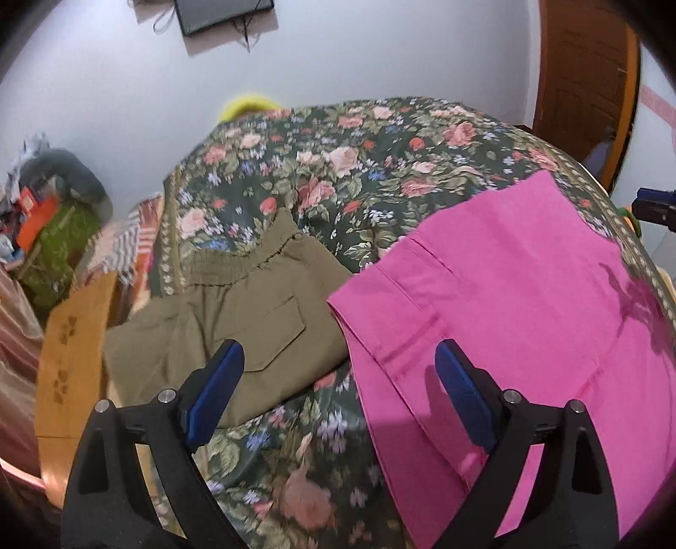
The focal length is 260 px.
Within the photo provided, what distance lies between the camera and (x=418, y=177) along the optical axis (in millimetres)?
310

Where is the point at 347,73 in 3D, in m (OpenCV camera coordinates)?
(0.040, -0.966, 0.989)

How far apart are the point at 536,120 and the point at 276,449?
2.468 metres

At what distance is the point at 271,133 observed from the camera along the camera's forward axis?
0.402 m

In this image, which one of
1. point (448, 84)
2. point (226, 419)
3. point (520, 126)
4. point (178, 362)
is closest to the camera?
point (226, 419)

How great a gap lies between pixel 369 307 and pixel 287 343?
9.8cm

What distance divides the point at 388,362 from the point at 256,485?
0.572ft

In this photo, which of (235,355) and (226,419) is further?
(226,419)

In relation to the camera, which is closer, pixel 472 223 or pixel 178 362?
pixel 472 223

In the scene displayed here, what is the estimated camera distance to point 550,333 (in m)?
0.136

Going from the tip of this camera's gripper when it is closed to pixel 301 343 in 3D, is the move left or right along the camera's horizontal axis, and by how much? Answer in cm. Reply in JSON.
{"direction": "left", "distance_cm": 3.3}

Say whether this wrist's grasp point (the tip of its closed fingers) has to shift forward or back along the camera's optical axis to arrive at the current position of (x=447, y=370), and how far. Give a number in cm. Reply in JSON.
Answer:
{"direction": "back", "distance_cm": 3.8}

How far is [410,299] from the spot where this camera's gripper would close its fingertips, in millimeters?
55

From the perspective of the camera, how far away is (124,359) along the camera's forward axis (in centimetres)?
21.7

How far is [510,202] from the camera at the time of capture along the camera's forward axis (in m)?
0.199

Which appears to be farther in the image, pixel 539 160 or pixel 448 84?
pixel 448 84

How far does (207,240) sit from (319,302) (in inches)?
8.49

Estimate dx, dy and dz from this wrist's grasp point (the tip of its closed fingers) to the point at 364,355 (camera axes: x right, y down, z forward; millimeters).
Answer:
(16, 17, 24)

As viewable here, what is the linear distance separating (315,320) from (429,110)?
425mm

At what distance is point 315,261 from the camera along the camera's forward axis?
0.801 feet

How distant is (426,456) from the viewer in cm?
10.6

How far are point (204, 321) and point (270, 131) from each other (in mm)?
344

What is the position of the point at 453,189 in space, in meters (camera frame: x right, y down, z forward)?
(0.110, -0.080, 0.224)

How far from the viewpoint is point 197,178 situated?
0.382 metres

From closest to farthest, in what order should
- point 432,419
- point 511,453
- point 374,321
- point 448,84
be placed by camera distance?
point 511,453
point 432,419
point 374,321
point 448,84

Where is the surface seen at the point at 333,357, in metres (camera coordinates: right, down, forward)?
(-0.005, 0.067, 0.198)

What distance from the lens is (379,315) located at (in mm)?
158
